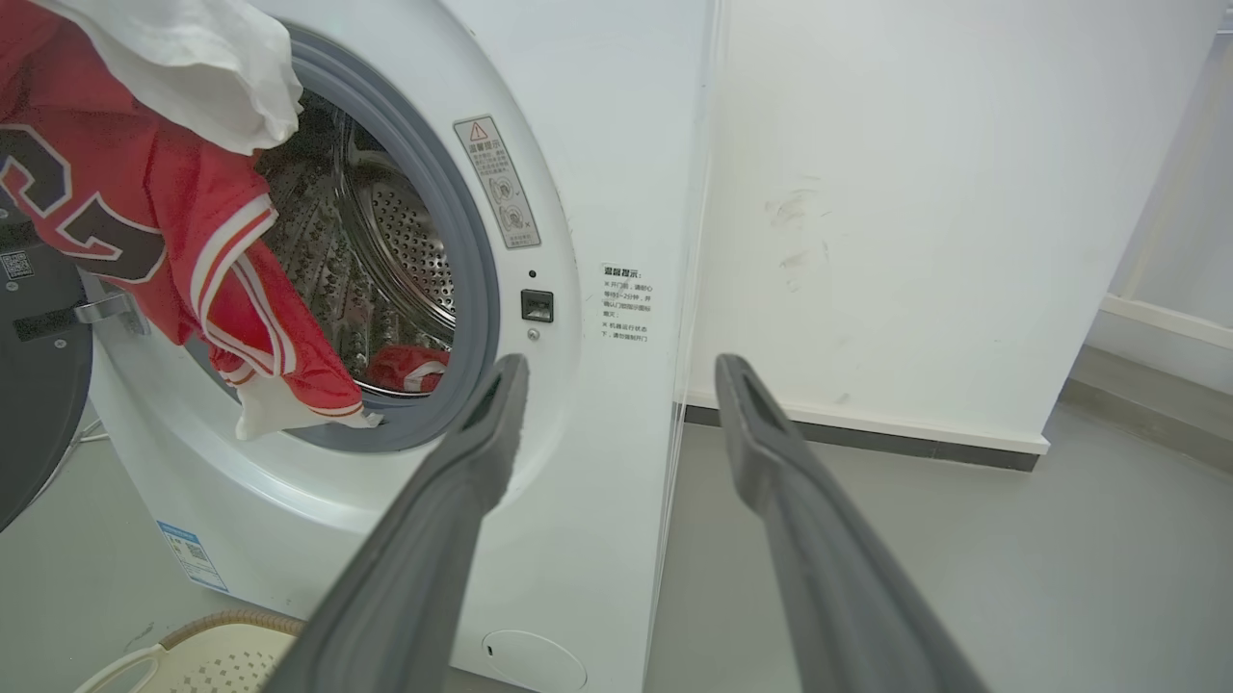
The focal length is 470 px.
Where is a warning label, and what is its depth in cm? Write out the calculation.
Location: (477, 131)
Opposite edges: (472, 120), (528, 247)
Size in pixels = sqrt((528 - 472)**2 + (247 - 120)**2) = 139 px
Physical size ~ 8.2 cm
Depth = focal length * physical size / size in pixels = 470 * 8.2 / 139 = 27.7 cm
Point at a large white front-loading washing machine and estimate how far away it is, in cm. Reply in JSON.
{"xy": [528, 102], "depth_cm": 25.5}
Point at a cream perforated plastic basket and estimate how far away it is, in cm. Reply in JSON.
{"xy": [216, 657], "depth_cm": 45.3}
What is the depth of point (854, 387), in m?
0.908
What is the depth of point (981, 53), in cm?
65.5
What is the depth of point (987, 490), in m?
0.855
